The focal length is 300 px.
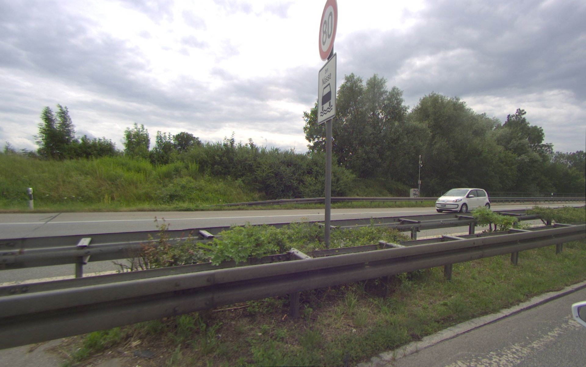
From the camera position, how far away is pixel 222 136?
80.7 ft

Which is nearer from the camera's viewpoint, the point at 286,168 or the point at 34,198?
the point at 34,198

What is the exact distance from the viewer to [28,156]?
17952 millimetres

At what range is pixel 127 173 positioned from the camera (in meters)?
18.9

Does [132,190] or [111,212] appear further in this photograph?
[132,190]

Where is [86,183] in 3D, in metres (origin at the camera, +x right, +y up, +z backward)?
(-12.13, 0.12, -17.44)

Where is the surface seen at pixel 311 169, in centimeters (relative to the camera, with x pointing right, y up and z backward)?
(146, 139, -2631)

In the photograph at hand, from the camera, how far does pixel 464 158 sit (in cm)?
3728

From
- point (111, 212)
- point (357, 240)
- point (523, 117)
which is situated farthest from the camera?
point (523, 117)

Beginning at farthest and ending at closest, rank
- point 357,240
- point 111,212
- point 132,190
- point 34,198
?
point 132,190
point 34,198
point 111,212
point 357,240

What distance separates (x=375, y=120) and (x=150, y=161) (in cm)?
2419

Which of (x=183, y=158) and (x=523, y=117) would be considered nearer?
(x=183, y=158)

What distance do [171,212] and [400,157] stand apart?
1104 inches

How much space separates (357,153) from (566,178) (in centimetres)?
6371

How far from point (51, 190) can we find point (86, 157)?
5.36 metres

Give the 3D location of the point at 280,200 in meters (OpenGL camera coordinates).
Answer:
(-0.95, -0.89, -18.97)

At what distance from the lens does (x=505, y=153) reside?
41863 mm

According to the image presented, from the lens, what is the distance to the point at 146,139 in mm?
24373

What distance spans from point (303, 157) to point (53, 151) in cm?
1874

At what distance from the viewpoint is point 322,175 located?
2526 cm

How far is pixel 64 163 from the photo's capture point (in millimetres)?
18154

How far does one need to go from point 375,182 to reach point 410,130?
685 centimetres

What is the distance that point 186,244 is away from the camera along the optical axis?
11.5 ft
